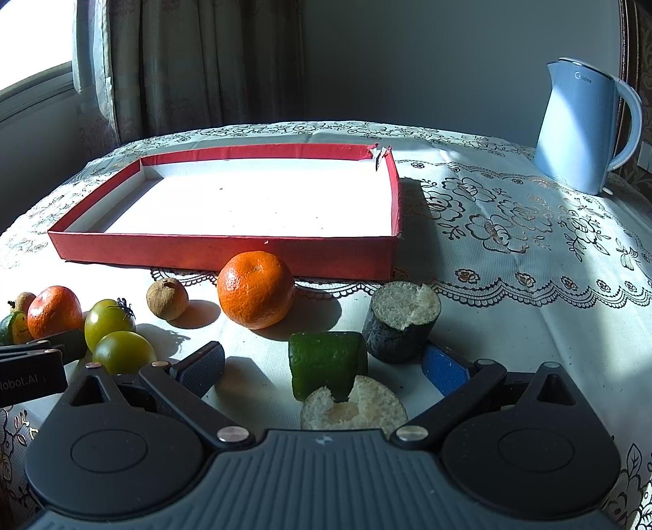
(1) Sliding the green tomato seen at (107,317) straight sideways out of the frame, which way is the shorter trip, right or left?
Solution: left
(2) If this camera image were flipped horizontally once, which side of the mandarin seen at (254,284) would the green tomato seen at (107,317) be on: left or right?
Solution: right
